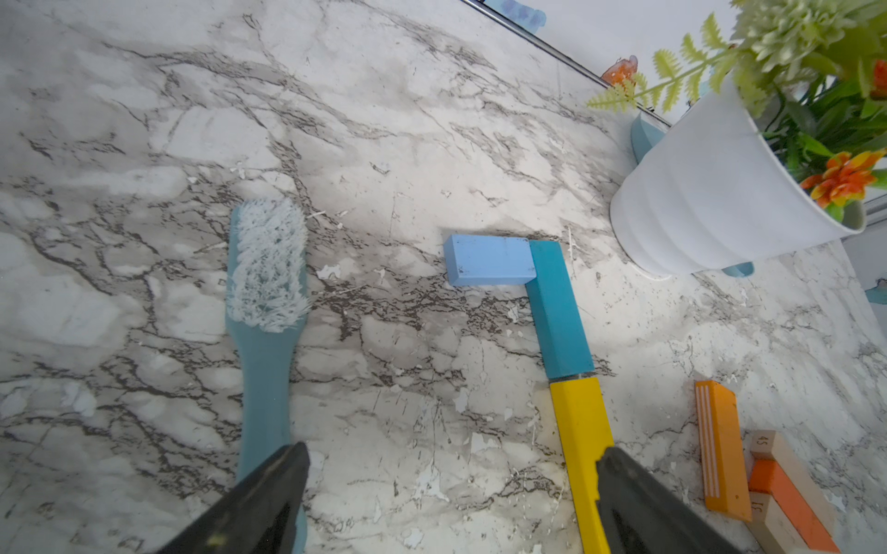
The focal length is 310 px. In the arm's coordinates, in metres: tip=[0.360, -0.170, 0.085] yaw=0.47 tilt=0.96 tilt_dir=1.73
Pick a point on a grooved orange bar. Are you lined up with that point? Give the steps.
Grooved orange bar: at (725, 483)
Going straight down, the gripper lands at: (388, 448)
Error right in the image ≈ 0.238 m
Error up in the image ≈ -0.026 m
Image right, in the arm's axes = (cos(yaw), sin(yaw)) = (cos(0.47), sin(0.47)) = (0.892, 0.453)
Image up, in the arm's axes = (-sin(yaw), cos(yaw)) = (-0.453, 0.892)
Move = error right × image right + error up × image up = 0.238 × (0.892, 0.453) + (-0.026) × (-0.453, 0.892) = (0.224, 0.085) m
Target = tip + move = (0.360, -0.170) + (0.224, 0.085) = (0.584, -0.085) m
Length of the move = √(0.224² + 0.085²) = 0.240 m
Lined up (within 0.02 m)? 0.240 ≥ 0.02, so no
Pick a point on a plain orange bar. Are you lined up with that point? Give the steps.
Plain orange bar: at (771, 481)
Going straight down, the gripper lands at: (388, 448)
Error right in the image ≈ 0.299 m
Error up in the image ≈ -0.027 m
Image right, in the arm's axes = (cos(yaw), sin(yaw)) = (cos(0.47), sin(0.47)) = (0.892, 0.453)
Image up, in the arm's axes = (-sin(yaw), cos(yaw)) = (-0.453, 0.892)
Move = error right × image right + error up × image up = 0.299 × (0.892, 0.453) + (-0.027) × (-0.453, 0.892) = (0.279, 0.111) m
Target = tip + move = (0.360, -0.170) + (0.279, 0.111) = (0.639, -0.059) m
Length of the move = √(0.279² + 0.111²) = 0.300 m
Lined up (within 0.02 m)? 0.300 ≥ 0.02, so no
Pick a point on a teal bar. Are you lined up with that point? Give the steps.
Teal bar: at (559, 329)
Going straight down, the gripper lands at: (388, 448)
Error right in the image ≈ 0.105 m
Error up in the image ≈ 0.065 m
Image right, in the arm's axes = (cos(yaw), sin(yaw)) = (cos(0.47), sin(0.47)) = (0.892, 0.453)
Image up, in the arm's axes = (-sin(yaw), cos(yaw)) = (-0.453, 0.892)
Move = error right × image right + error up × image up = 0.105 × (0.892, 0.453) + 0.065 × (-0.453, 0.892) = (0.064, 0.106) m
Target = tip + move = (0.360, -0.170) + (0.064, 0.106) = (0.424, -0.064) m
Length of the move = √(0.064² + 0.106²) = 0.124 m
Lined up (within 0.02 m)? 0.124 ≥ 0.02, so no
